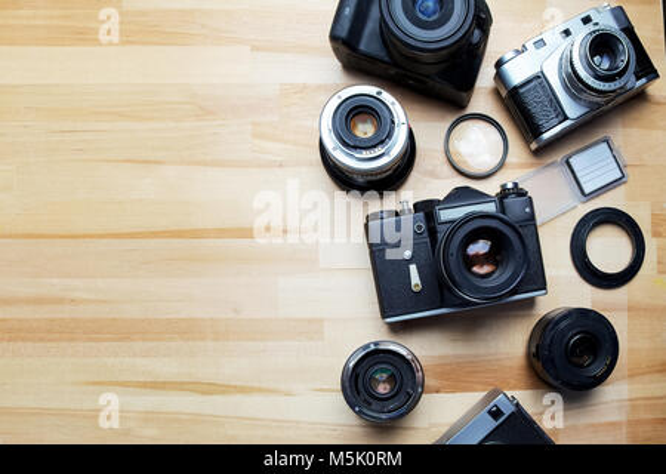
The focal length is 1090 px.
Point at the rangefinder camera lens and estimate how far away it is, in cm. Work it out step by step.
Pixel: (366, 139)
Endpoints: (347, 89), (385, 190)
Span in the image = √((385 - 347)² + (190 - 89)²) = 108 px
Physical span ≈ 7.9 cm
Distance from the camera = focal length · physical span / span in the image = 1090 · 7.9 / 108 = 79.7 cm
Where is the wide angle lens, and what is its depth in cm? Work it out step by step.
Pixel: (573, 348)
Endpoints: (529, 345), (619, 351)
Span in the image = √((619 - 529)² + (351 - 345)²) = 90 px
Physical span ≈ 6.7 cm
Distance from the camera = focal length · physical span / span in the image = 1090 · 6.7 / 90 = 81.1 cm
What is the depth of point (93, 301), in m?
0.85
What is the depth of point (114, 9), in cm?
86.3
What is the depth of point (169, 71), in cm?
85.7
